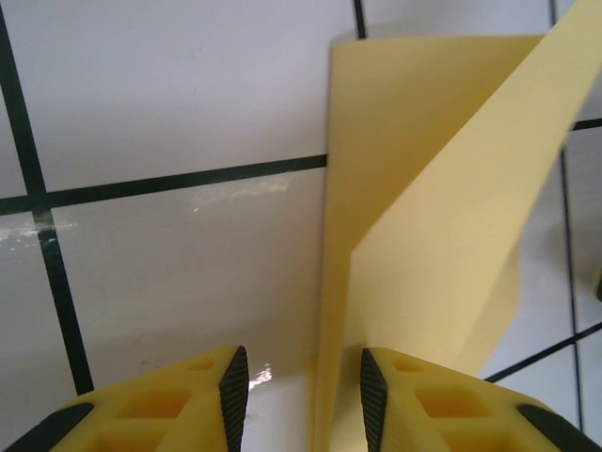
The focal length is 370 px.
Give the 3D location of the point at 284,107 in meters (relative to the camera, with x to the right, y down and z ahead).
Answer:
(-0.004, -0.037, 0.114)

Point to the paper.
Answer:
(433, 188)

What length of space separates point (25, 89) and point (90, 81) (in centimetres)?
1.4

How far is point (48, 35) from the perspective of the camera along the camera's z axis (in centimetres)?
8.9

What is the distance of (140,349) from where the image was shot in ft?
0.33

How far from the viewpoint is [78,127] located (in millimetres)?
92

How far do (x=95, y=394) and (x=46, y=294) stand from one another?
0.126ft

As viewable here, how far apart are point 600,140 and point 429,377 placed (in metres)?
0.17

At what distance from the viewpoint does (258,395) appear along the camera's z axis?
115 mm

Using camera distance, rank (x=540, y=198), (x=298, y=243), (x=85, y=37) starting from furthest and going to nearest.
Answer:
1. (x=540, y=198)
2. (x=298, y=243)
3. (x=85, y=37)

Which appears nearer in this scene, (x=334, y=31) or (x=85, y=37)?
(x=85, y=37)

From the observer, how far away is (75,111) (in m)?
0.09

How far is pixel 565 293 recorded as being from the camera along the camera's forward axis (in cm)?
17.3

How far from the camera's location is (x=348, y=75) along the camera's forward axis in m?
0.12

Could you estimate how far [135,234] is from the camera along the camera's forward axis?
9.9cm

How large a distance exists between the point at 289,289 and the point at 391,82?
0.250ft

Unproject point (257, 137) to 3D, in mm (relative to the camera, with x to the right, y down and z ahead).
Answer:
(-12, -27, 111)

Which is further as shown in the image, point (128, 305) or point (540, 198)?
point (540, 198)
